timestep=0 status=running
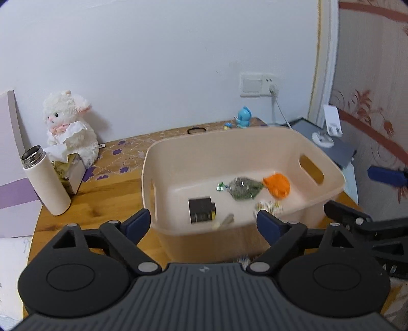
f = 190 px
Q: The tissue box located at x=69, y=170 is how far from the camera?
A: 37.1 cm
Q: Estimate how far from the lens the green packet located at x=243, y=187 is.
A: 36.9 cm
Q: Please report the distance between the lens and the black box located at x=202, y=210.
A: 31.6 cm
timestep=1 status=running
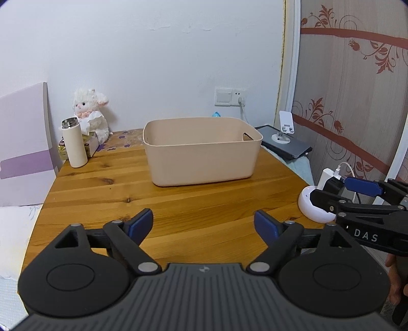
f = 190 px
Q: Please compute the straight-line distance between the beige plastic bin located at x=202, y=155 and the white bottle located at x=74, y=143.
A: 40.1 cm
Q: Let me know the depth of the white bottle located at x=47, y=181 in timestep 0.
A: 28.6 cm
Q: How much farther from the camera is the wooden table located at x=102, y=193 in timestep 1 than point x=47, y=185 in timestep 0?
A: 13.9 cm
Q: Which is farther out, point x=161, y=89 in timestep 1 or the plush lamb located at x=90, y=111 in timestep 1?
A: point x=161, y=89 in timestep 1
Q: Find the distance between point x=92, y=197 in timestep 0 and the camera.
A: 37.8 cm
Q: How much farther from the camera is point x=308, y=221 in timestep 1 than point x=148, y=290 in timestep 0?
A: 32.3 cm
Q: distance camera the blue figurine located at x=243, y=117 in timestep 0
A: 61.4 cm
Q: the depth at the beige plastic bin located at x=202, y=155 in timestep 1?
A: 42.6 cm
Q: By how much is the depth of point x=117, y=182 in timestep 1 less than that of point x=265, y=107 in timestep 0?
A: 25.4 cm
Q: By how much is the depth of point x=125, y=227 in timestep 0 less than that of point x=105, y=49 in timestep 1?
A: 49.5 cm
